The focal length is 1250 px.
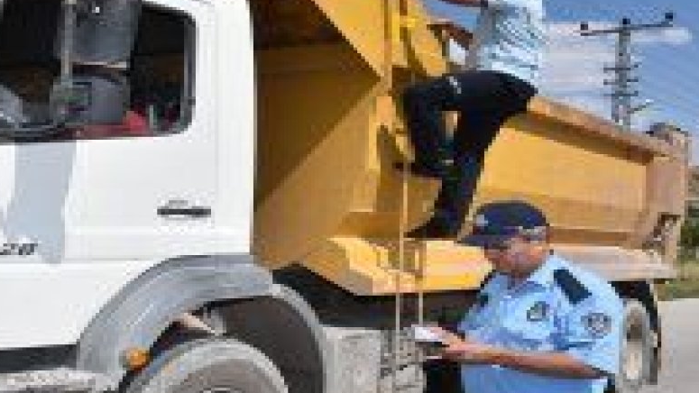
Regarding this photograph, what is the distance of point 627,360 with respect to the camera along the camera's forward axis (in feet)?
30.6

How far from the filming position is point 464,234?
662cm

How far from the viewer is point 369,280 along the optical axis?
5935 mm

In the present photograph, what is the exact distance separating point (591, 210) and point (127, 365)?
16.2 feet

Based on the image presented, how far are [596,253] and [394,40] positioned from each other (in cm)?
347

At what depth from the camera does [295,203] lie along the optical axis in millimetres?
6023

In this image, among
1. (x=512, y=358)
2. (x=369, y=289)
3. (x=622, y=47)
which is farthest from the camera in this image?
(x=622, y=47)

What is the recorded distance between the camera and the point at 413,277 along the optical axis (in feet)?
20.8

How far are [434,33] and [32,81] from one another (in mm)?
2702

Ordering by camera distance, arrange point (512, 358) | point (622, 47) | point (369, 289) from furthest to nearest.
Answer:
point (622, 47)
point (369, 289)
point (512, 358)

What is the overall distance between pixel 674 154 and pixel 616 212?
1.68 m

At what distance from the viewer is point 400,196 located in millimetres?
6307

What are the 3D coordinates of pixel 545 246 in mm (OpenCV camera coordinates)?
(583, 149, 3781)

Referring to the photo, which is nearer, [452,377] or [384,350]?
[384,350]

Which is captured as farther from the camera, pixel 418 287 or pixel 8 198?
pixel 418 287

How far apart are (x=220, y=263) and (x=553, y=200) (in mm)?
3401

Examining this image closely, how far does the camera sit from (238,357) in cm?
501

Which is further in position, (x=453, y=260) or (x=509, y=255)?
(x=453, y=260)

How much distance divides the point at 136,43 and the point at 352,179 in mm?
1748

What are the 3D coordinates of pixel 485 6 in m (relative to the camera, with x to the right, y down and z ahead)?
(0.70, -0.97, 6.46)

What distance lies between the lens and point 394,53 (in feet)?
20.0

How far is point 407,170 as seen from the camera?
6261 mm

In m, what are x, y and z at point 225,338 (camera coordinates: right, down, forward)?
(-0.50, 0.58, 5.07)
